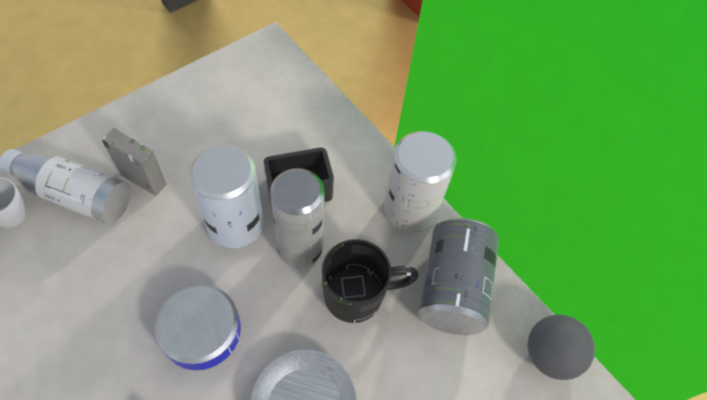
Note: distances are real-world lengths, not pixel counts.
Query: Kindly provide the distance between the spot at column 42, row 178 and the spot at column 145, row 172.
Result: 11.5 centimetres
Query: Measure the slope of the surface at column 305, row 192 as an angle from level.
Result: 0°
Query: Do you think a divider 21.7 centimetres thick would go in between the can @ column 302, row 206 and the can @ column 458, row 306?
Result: No
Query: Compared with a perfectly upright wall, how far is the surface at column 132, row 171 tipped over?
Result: 0°
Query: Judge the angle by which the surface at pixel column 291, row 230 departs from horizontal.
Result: 90°
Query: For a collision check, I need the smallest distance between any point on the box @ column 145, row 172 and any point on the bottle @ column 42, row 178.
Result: 1.3 centimetres
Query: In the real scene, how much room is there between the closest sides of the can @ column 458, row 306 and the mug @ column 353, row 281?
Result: 0.7 centimetres
